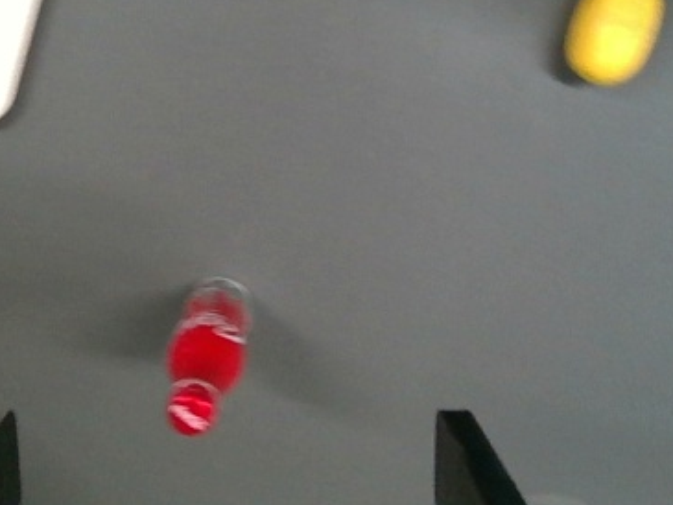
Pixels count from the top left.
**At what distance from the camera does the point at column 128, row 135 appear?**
Approx. 21.9 in

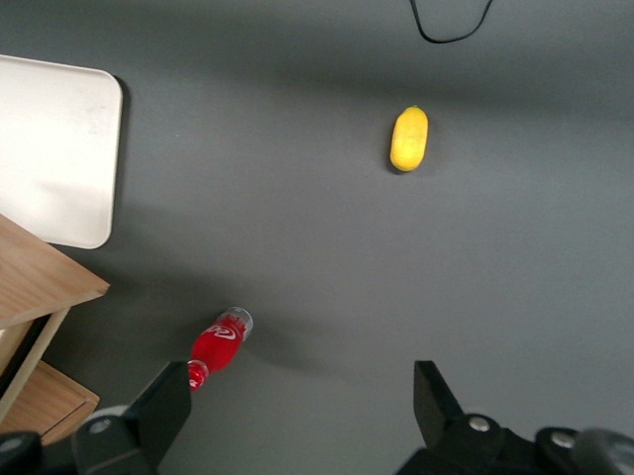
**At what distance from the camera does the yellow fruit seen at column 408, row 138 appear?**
Approx. 20.2 in

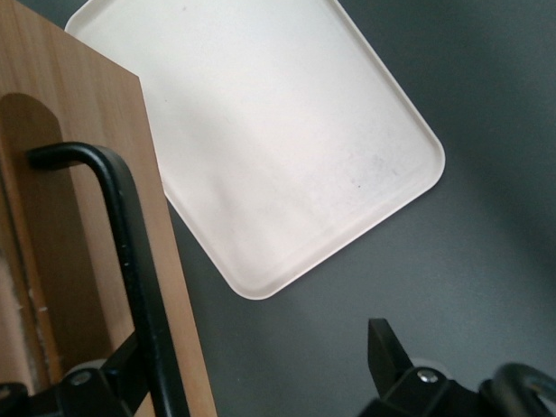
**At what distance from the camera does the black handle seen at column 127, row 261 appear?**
Approx. 4.8 in

